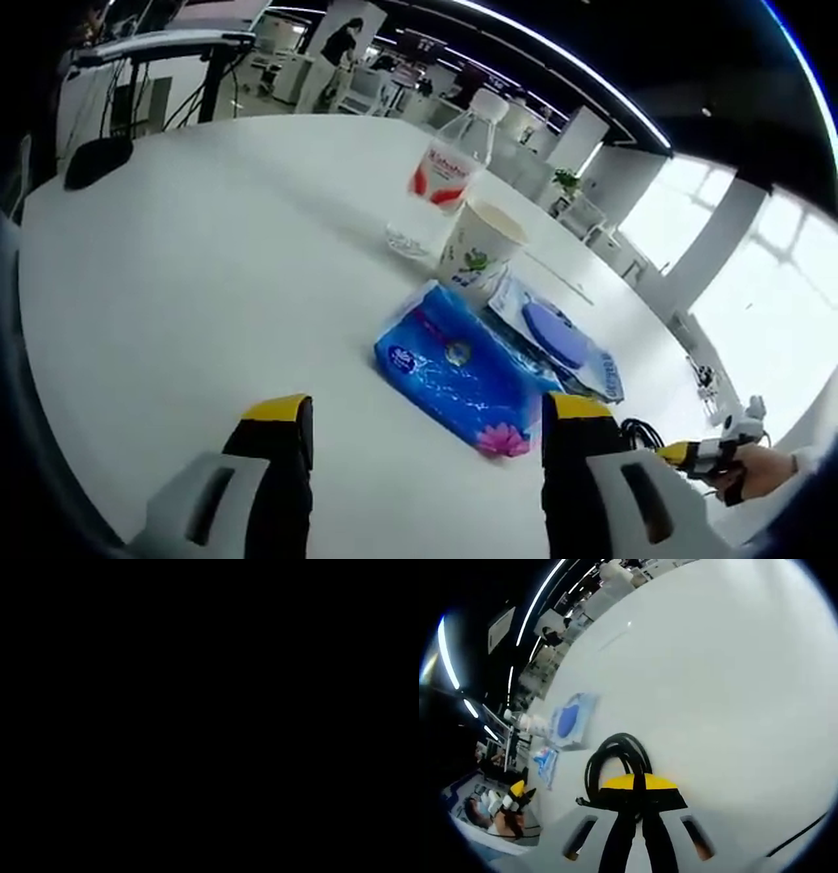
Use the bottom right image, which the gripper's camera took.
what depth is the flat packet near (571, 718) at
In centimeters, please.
27.1
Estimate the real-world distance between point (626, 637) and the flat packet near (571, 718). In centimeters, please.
22.1
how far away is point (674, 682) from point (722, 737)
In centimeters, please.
8.2
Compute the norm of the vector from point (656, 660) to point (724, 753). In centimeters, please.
14.9
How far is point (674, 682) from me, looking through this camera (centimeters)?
15.1
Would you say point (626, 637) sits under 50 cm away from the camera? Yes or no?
yes
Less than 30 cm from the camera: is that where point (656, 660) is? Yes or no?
yes
